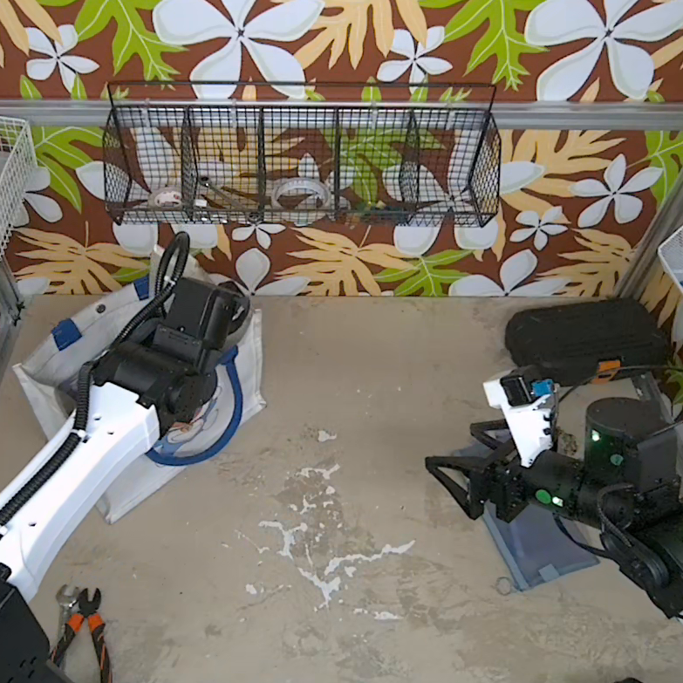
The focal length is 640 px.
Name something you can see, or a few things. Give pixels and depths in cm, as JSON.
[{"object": "orange handled pliers", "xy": [87, 603], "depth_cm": 87.2}, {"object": "black zippered case", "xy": [637, 344], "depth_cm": 110.4}, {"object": "black wire basket", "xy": [190, 152], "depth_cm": 98.6}]
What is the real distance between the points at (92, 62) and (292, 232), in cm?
42.2
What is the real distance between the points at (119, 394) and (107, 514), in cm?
45.7
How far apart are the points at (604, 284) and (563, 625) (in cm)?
69.2
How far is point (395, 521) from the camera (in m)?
0.942
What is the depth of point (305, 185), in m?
1.003
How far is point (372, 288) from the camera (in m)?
1.248
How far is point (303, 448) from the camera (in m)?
1.031
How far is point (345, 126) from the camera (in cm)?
95.6
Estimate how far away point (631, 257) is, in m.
1.202
